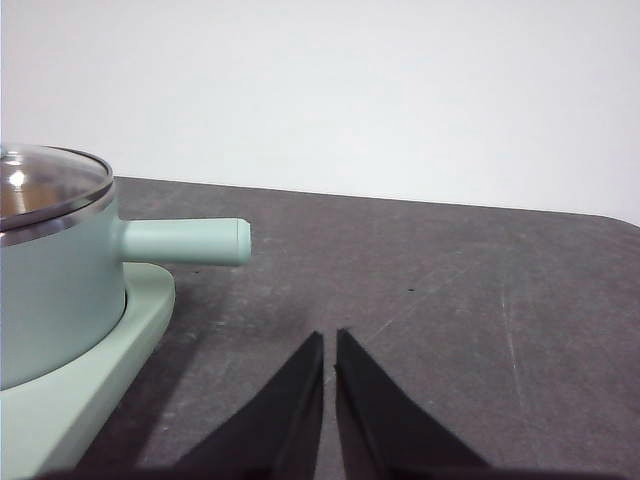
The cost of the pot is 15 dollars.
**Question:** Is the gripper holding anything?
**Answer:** No, the gripper doesn't appear to be holding anything.

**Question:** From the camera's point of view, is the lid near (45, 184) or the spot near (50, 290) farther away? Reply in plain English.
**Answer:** Between the lid near (45, 184) and the spot near (50, 290), the one that lies farther from the camera is the lid.

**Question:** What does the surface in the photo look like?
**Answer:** It is a dark, brownish-grey surface with some light scratches, in front of a plain white background.

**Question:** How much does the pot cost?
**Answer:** The pot costs 15 dollars.

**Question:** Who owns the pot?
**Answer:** The photo can't show that.

